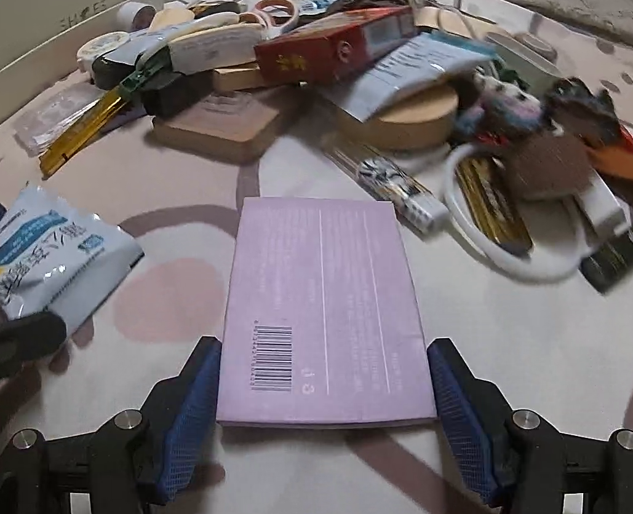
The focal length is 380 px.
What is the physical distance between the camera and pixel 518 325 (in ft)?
0.42

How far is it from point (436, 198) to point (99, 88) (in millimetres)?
255

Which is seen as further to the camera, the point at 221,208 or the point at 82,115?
the point at 82,115

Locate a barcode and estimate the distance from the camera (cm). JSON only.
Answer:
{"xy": [274, 358], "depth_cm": 11.0}

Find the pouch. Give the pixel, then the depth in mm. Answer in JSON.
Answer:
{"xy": [53, 261], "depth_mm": 131}

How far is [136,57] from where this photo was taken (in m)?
0.20

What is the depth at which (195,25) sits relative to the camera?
19.4 centimetres

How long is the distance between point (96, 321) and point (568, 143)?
0.21 metres

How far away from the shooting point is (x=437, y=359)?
0.343 feet

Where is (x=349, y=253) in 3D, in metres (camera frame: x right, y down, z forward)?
(0.012, -0.001, 0.135)

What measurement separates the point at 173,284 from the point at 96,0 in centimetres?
35.0

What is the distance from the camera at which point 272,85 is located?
213 millimetres

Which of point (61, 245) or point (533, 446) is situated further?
point (61, 245)

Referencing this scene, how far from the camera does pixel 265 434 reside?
4.16 inches

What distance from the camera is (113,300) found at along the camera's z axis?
0.14m

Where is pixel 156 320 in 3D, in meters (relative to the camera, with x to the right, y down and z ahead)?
(-0.059, 0.023, 0.131)

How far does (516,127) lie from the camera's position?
0.14 metres

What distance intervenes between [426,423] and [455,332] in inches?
1.44

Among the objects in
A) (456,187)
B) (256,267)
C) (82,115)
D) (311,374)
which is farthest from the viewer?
(82,115)
